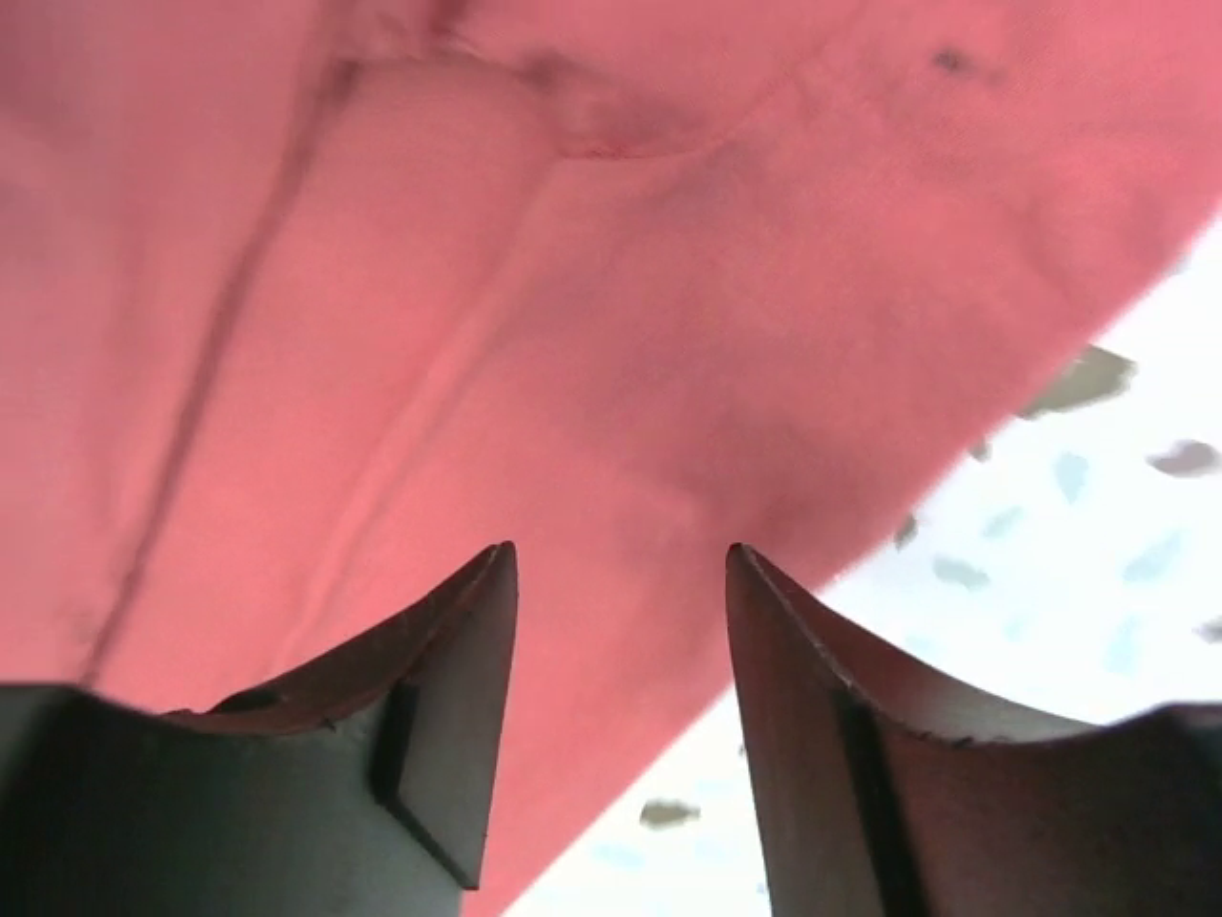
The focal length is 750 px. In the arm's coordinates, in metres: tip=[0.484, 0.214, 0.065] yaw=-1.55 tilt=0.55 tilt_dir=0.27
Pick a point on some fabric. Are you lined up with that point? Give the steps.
Fabric: pixel (625, 287)
Where the gripper would land: (651, 467)
Error right in the picture ≈ -0.007 m
Error up in the picture ≈ 0.047 m
Picture right, in the arm's axes = (cos(yaw), sin(yaw)) = (cos(-1.55), sin(-1.55)) = (0.021, -1.000)
Picture up, in the arm's axes = (-sin(yaw), cos(yaw)) = (1.000, 0.021)
Move = error right × picture right + error up × picture up = -0.007 × (0.021, -1.000) + 0.047 × (1.000, 0.021) = (0.047, 0.008) m
Goal = tip + move = (0.484, 0.214) + (0.047, 0.008) = (0.531, 0.222) m
Length of the move = √(0.047² + 0.008²) = 0.048 m
Lined up (within 0.02 m)? 0.048 ≥ 0.02, so no
